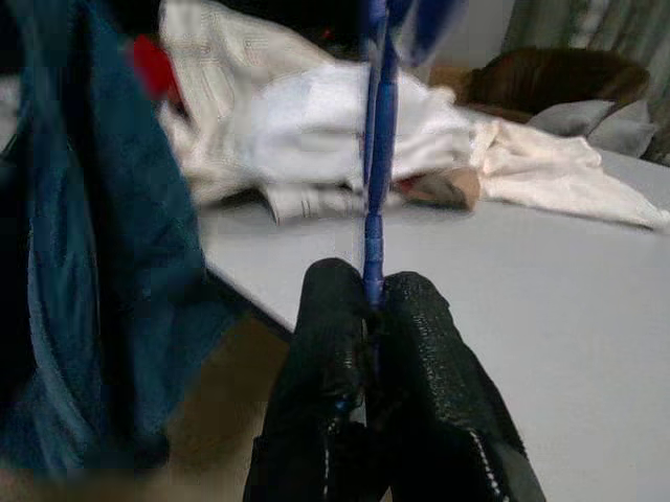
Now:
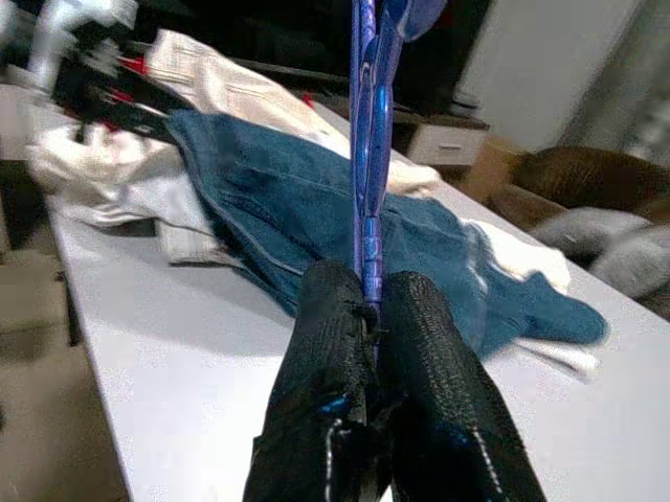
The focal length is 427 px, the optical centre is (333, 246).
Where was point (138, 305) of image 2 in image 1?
[285, 265]
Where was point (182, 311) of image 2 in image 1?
hidden
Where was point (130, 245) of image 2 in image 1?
[238, 215]
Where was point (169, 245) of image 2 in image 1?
[275, 206]
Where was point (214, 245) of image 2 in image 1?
[315, 196]
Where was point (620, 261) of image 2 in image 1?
[604, 145]
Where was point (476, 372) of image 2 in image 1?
on the gripper
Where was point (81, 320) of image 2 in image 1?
[248, 289]
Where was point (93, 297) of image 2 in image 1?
[242, 268]
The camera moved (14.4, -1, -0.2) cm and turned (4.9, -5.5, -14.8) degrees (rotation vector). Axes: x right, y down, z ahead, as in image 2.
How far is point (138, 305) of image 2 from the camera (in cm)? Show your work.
Match in image 1: (285, 265)
Lens distortion: small
With the camera's turn undone = (285, 265) rotated by (-4.9, 5.5, 14.8) degrees = (318, 294)
Shift in x = 318 - 138 = 180 px
Pixels from centre = 318 - 333 = -15 px
Depth = (focal length × move right - pixels from centre × move ahead) / shift = (427 × 14.4 - (-15) × (-0.2)) / 180 = (6148.8 - 3) / 180 = 6145.8 / 180 = 34.1 cm
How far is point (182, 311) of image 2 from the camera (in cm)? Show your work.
Match in image 1: hidden, so can't triangulate
Depth ≈ 34.8 cm
